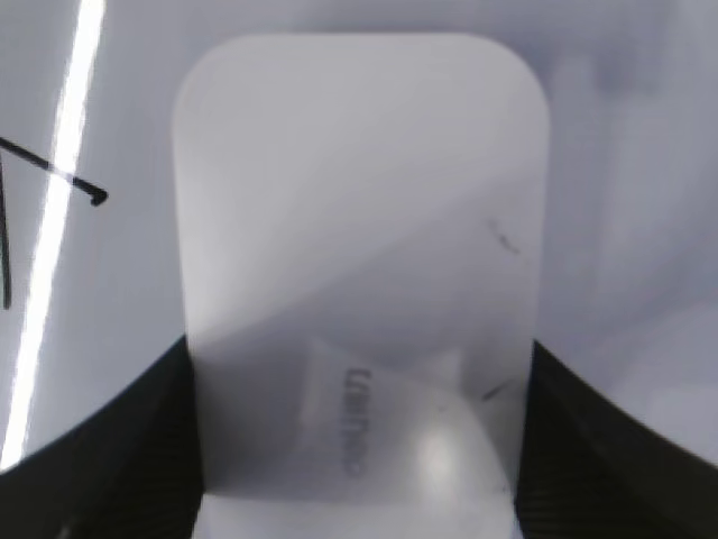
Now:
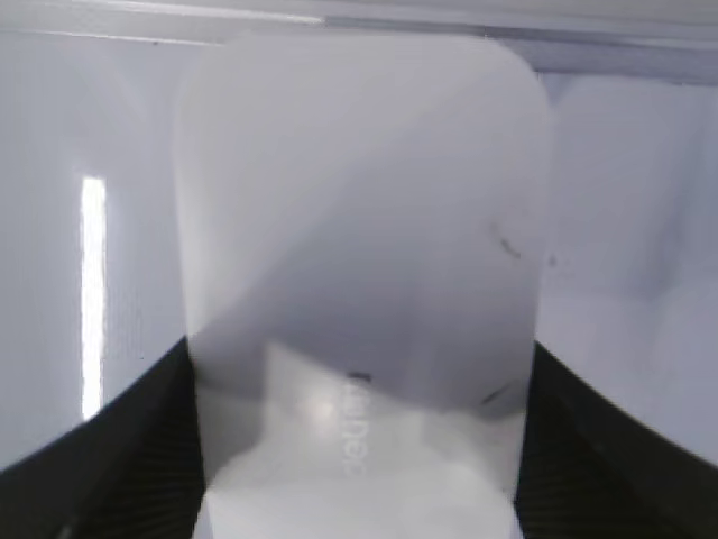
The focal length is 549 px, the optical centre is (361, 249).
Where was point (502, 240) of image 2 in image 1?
moved
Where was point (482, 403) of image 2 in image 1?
moved
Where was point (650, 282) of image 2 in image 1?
out of view
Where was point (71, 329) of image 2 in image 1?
out of view
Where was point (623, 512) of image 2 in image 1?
on the gripper
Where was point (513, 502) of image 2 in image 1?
moved
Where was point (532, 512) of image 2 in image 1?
on the gripper
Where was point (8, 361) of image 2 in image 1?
out of view
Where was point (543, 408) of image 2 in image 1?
on the gripper
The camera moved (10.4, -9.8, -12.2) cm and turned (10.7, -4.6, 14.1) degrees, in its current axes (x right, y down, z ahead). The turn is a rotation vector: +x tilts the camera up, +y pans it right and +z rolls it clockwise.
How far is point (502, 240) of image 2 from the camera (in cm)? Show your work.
Match in image 1: it moved, so can't triangulate
Depth: about 9.0 cm
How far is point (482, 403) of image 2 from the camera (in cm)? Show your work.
Match in image 1: it moved, so can't triangulate
Depth: about 9.8 cm
